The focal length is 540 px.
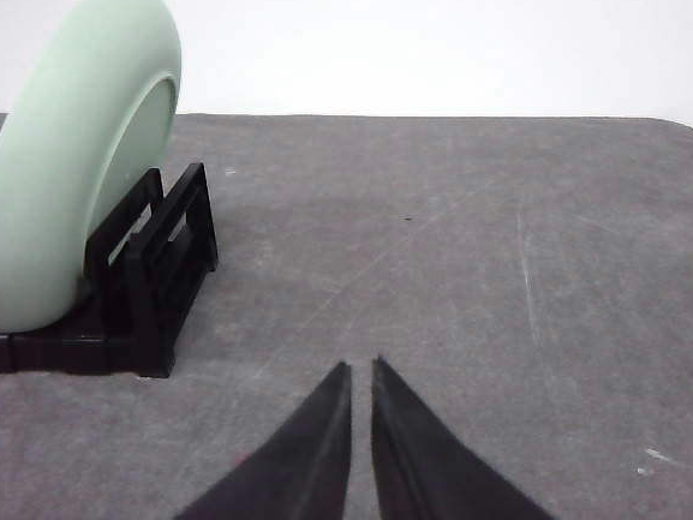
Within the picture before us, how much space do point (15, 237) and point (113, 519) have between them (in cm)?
12.2

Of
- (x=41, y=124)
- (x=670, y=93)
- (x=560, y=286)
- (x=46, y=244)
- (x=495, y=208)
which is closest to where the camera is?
(x=41, y=124)

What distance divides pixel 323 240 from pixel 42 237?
0.224m

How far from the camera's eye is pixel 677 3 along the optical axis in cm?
62.6

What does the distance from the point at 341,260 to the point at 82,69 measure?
0.222m

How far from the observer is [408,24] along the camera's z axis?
0.645 meters

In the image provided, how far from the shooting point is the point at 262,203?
1.571 ft

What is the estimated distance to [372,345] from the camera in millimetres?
321

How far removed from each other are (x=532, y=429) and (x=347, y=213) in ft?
0.822

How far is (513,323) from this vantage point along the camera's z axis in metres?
0.338

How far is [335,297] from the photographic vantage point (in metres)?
0.361

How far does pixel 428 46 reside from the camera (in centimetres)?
65.7

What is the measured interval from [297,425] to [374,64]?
637mm

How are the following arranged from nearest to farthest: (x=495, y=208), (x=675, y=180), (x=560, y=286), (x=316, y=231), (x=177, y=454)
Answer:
(x=177, y=454)
(x=560, y=286)
(x=316, y=231)
(x=495, y=208)
(x=675, y=180)

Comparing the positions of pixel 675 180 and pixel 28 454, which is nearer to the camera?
pixel 28 454

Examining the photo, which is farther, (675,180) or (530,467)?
(675,180)

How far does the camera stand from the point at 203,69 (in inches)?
26.56

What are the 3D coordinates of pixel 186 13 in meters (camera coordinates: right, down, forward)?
(-0.188, -0.290, 0.643)

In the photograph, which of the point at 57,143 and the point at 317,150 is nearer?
the point at 57,143

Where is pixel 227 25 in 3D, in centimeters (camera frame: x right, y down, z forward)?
(-14.2, -27.9, 64.9)

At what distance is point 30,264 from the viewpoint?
0.233 metres

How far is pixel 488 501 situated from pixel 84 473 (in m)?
0.232

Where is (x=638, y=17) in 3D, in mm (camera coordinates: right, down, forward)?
(347, -289, 635)
